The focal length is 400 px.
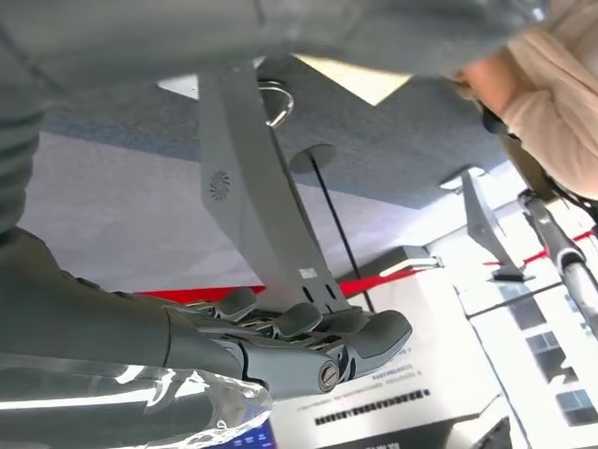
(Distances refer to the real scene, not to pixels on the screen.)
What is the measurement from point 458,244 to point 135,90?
19.001 ft

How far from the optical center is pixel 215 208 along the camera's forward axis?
4.215ft

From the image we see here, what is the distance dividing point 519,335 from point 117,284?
209.88 inches

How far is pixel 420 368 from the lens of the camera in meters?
5.319

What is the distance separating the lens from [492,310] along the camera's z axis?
596.5 centimetres

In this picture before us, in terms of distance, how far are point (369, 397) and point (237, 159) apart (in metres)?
5.271

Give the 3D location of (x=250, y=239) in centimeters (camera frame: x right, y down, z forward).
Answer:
(-14.0, 4.5, 116.0)

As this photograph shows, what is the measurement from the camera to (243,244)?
1.179m

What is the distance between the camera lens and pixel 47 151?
1.649 meters

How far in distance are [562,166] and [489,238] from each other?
3.004 m

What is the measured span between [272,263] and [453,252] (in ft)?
19.169

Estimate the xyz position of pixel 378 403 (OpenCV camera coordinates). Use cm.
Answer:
(110.2, 247.8, 554.8)

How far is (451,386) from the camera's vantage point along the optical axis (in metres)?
5.060

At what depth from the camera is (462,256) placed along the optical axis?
6282mm

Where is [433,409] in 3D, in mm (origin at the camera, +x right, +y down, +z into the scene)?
(1709, 2359, 5126)

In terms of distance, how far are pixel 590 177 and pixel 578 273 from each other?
114.0cm

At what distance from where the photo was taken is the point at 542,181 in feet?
6.740

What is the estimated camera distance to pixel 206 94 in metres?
1.341
